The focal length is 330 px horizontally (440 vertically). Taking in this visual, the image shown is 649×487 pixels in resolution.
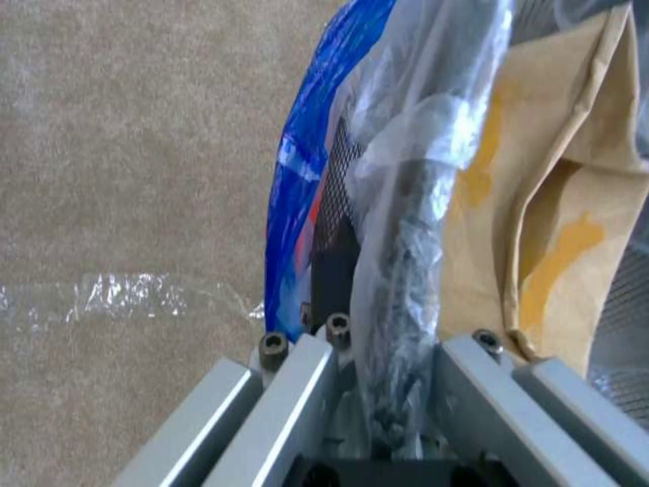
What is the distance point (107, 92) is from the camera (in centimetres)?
43.9

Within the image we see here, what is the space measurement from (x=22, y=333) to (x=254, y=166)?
1.055ft

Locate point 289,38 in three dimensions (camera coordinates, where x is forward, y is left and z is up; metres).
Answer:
(0.568, 0.058, 0.266)

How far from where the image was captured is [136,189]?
44.0 cm

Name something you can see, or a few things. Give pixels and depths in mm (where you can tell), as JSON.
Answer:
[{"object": "trash bin", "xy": [334, 196], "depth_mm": 145}, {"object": "brown carton", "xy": [541, 202]}]

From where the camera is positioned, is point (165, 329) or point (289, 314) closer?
point (289, 314)

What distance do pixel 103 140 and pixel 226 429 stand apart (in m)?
0.463

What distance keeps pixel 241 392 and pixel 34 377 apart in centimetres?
43.3

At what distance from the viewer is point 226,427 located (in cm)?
7.6

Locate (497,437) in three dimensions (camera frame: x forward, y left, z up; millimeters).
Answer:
(72, -39, -32)

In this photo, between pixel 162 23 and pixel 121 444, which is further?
pixel 162 23

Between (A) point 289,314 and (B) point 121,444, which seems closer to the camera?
(A) point 289,314

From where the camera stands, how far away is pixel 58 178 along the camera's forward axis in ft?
1.327

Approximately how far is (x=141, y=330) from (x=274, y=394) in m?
0.417

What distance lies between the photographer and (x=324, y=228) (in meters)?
0.147

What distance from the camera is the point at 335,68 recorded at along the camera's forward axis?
0.157m

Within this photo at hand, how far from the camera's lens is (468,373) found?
0.081m

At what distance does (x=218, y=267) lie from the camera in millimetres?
472
